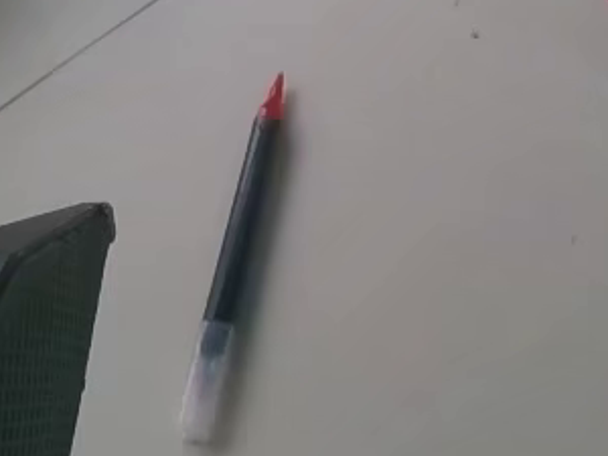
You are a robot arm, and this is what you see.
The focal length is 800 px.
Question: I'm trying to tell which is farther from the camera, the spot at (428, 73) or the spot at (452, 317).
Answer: The spot at (428, 73)

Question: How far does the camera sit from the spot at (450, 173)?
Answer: 0.262 meters

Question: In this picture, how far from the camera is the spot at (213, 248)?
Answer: 0.250 meters

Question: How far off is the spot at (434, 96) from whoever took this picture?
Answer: 0.282 meters

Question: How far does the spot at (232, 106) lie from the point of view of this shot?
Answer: 0.284 meters

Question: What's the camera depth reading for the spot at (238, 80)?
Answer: 0.291 meters

